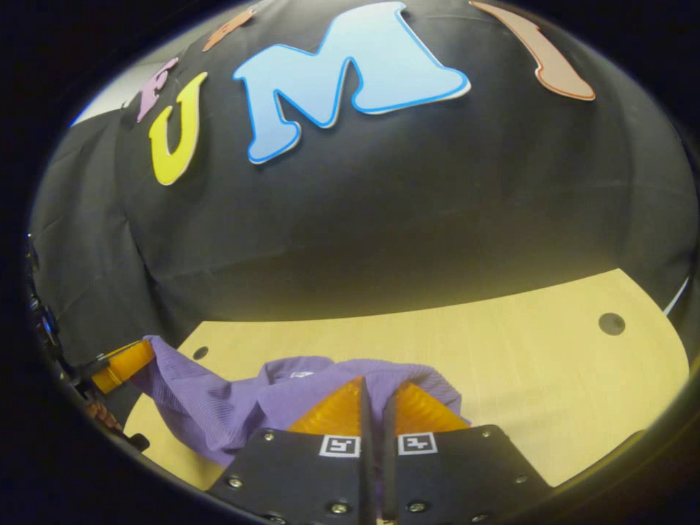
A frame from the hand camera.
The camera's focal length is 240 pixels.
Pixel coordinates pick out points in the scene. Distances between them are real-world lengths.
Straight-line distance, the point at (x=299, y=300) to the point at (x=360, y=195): 27 centimetres.
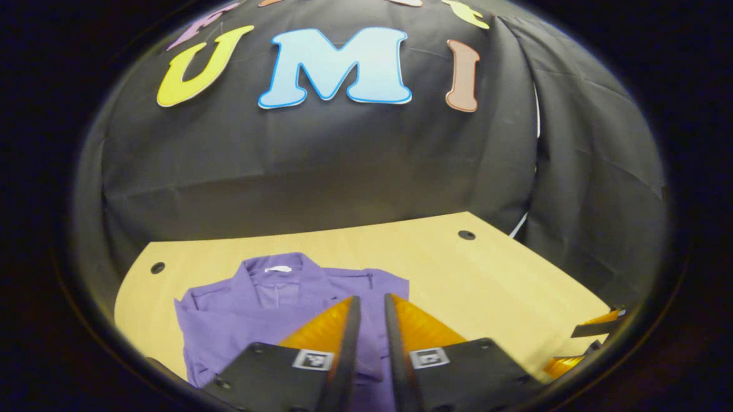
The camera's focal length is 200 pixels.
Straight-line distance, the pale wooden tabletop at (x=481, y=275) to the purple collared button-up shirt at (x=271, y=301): 41 centimetres.
